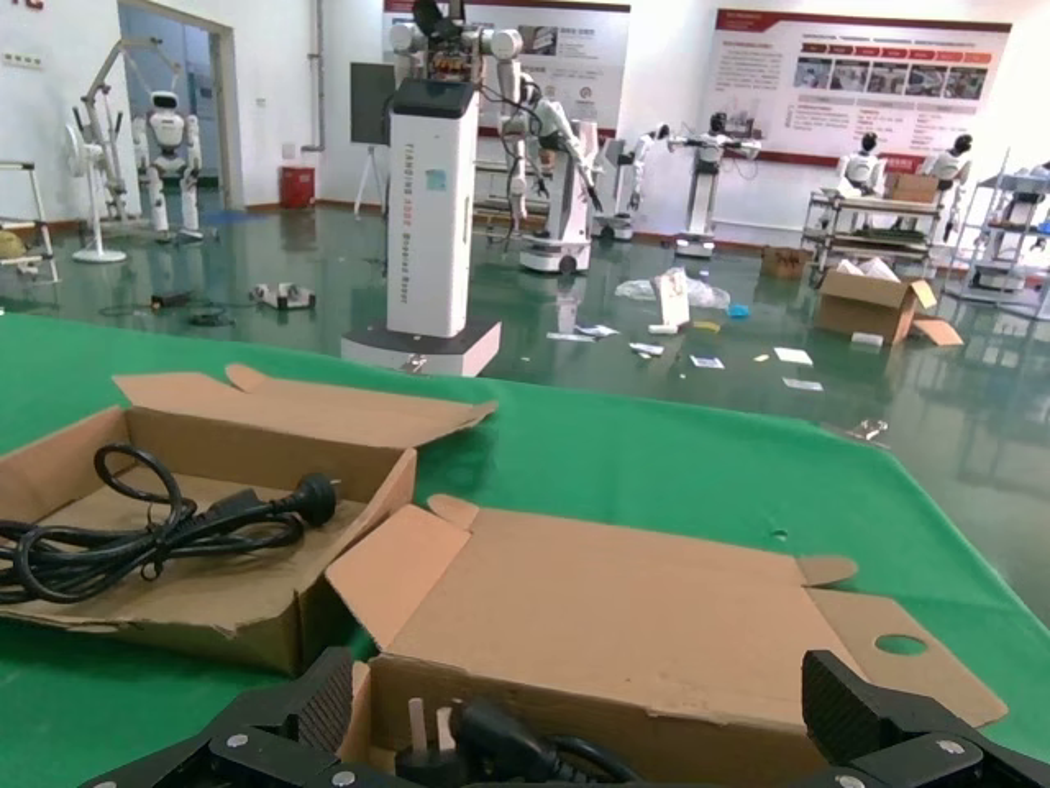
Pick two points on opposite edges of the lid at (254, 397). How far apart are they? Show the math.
True size ≈ 30.7 cm
Edge pixels: (115, 377), (461, 429)
Apparent size = √((461 − 115)² + (429 − 377)²) = 350 px
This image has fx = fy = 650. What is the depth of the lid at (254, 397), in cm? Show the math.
Distance from the camera = focal length × true size / apparent size = 650 × 30.7 / 350 = 57.0 cm
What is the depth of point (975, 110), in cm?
578.6
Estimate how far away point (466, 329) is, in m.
2.783
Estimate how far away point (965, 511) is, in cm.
222.6
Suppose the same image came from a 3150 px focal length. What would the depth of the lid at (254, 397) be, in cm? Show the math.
Distance from the camera = focal length × true size / apparent size = 3150 × 30.7 / 350 = 276.3 cm
